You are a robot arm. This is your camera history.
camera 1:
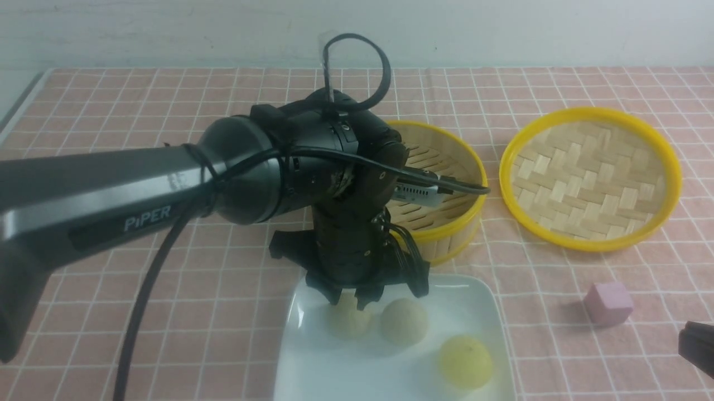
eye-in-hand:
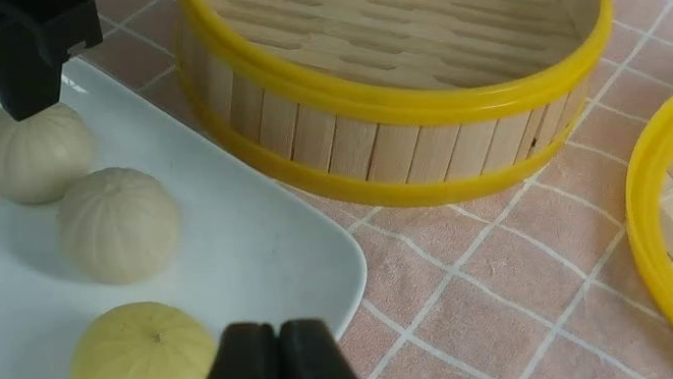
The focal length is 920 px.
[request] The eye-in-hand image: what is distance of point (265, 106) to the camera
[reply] 17.0 in.
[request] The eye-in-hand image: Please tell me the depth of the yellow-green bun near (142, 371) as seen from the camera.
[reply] 12.8 in.
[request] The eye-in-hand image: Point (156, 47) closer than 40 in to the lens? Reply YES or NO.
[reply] YES.
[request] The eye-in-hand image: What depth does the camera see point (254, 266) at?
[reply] 16.1 in.
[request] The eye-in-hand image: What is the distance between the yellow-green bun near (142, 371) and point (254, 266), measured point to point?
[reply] 3.8 in.
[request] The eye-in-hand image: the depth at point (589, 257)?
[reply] 17.6 in.
